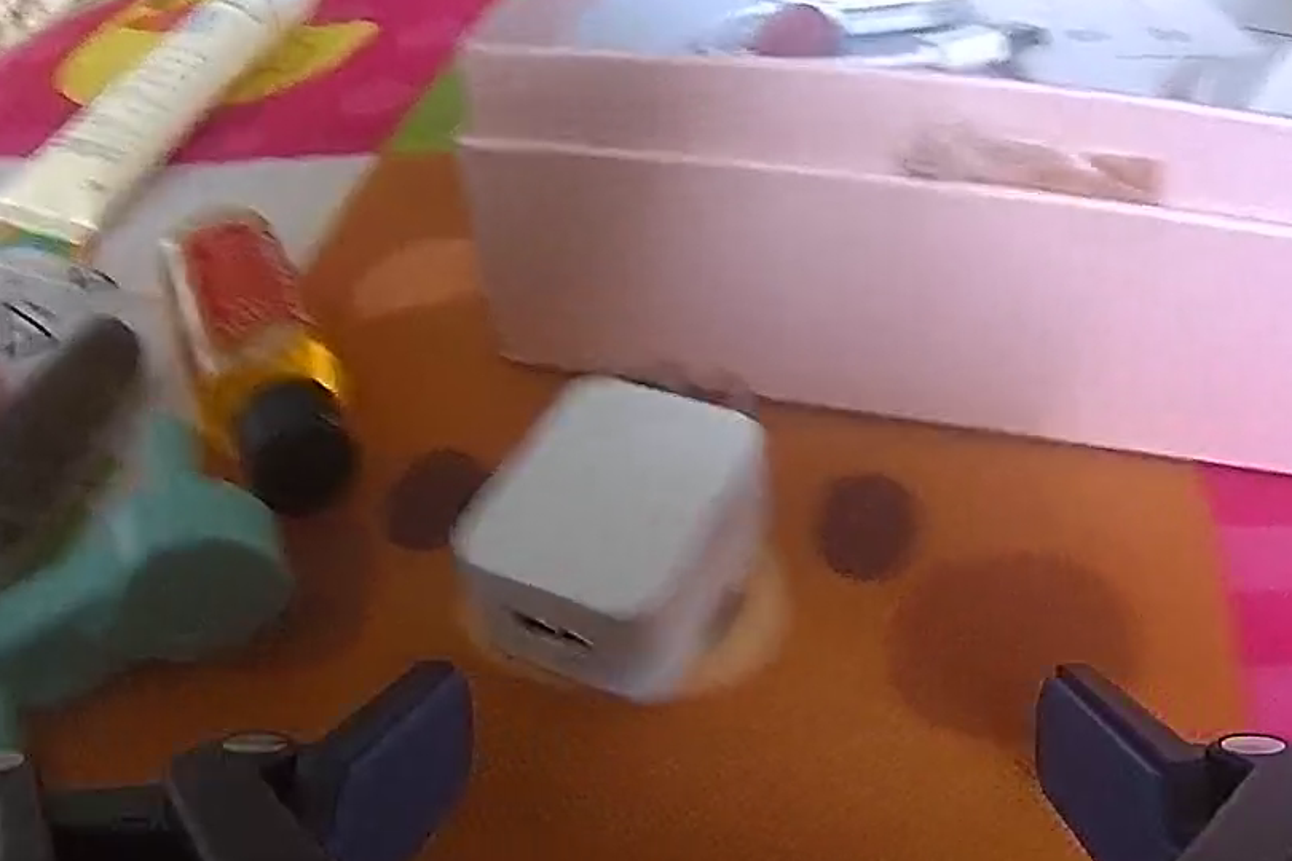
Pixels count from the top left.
**Determine whether the white charger cube at (611, 558) is narrower than 23mm. Answer yes or no.**
no

**Tell me how far it is between the white charger cube at (611, 558) and the open pink box at (1055, 268).**
82mm

